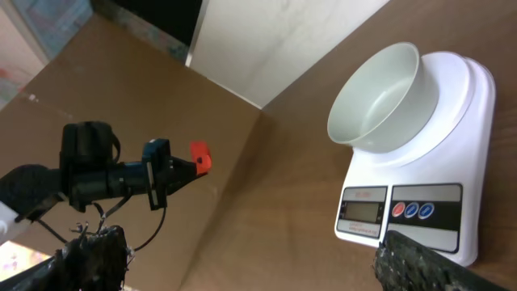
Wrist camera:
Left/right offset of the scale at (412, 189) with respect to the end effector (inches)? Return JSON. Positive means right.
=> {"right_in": 5.8}
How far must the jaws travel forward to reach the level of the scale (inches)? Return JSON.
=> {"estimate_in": 5.4}
